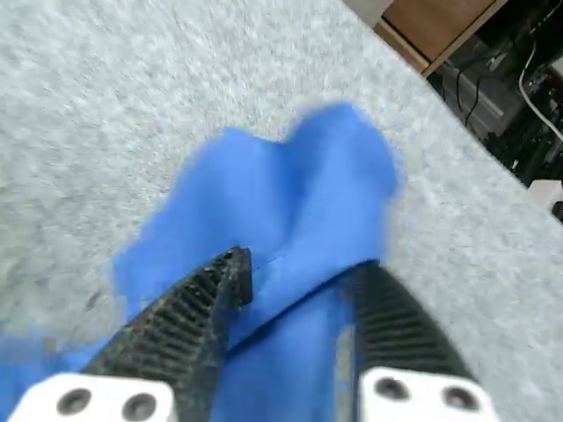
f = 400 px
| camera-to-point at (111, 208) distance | 19.6 centimeters |
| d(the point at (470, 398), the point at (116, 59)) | 22.6 centimeters |
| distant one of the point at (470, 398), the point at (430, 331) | the point at (430, 331) |
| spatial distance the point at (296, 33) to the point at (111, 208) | 15.9 centimeters |
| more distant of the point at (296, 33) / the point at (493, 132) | the point at (493, 132) |
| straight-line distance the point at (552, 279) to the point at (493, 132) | 97.0 centimeters |
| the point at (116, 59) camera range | 22.2 centimeters |
